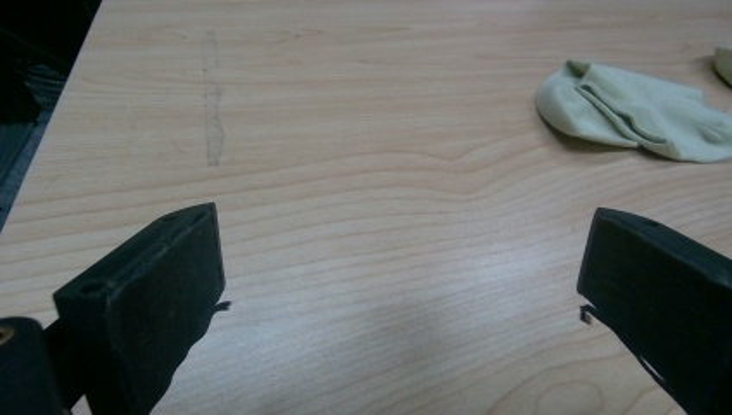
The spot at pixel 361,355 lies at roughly 12.6 cm from the camera.
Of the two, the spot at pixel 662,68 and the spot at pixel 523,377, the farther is the spot at pixel 662,68.
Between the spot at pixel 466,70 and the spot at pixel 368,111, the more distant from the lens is the spot at pixel 466,70.
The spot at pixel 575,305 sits 14.5 cm from the camera.
